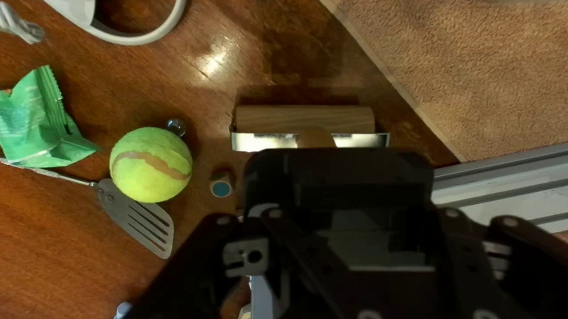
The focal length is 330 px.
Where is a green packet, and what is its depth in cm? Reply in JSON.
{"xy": [44, 143], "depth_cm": 24.7}
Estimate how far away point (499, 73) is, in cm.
29.4
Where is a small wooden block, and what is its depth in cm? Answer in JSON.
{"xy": [222, 178], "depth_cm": 30.2}
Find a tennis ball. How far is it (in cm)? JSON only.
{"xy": [151, 164], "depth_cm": 24.7}
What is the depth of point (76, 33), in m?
0.257
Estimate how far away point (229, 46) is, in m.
0.270
